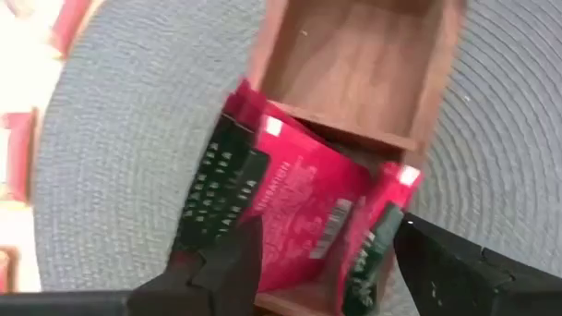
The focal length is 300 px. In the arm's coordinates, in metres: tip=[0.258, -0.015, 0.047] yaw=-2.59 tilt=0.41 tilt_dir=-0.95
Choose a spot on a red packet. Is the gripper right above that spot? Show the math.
Red packet: at (315, 184)
Spot straight below the gripper: (323, 218)
Error right in the image ~ -0.003 m
Error up in the image ~ 0.014 m
Image right, in the arm's axes = (cos(yaw), sin(yaw)) = (cos(-2.59), sin(-2.59)) = (-0.852, -0.524)
Image up, in the arm's axes = (-sin(yaw), cos(yaw)) = (0.524, -0.852)
Move = error right * image right + error up * image up = -0.003 * (-0.852, -0.524) + 0.014 * (0.524, -0.852) = (0.010, -0.010) m
Target = tip + move = (0.258, -0.015) + (0.010, -0.010) = (0.268, -0.025) m
Length of the move = sqrt(0.010**2 + (-0.010)**2) = 0.014 m
Lined up (within 0.02 m)? 0.014 < 0.02, so yes
